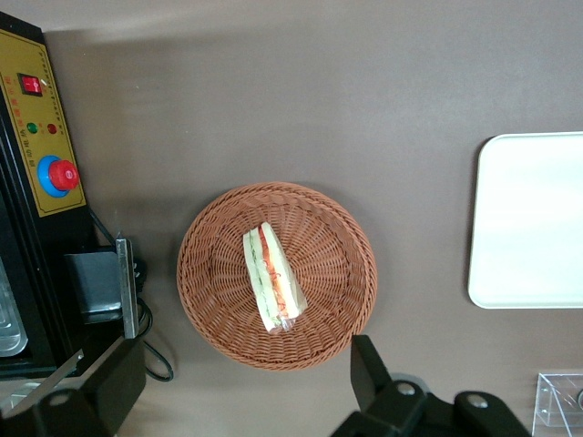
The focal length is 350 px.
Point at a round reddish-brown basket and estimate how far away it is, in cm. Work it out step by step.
Position in the image: (336, 273)
Edge pixels: (177, 276), (377, 276)
Apparent size = 377 - 177 = 200 px
Actual size: about 29.2 cm
Distance = focal length * actual size / apparent size = 350 * 29.2 / 200 = 51.1 cm
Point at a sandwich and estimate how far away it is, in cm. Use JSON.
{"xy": [271, 275], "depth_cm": 47.6}
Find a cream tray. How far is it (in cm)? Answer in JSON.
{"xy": [534, 218], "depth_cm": 52.2}
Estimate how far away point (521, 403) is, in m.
0.597
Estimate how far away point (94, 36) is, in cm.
50.4
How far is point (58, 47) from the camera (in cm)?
51.0
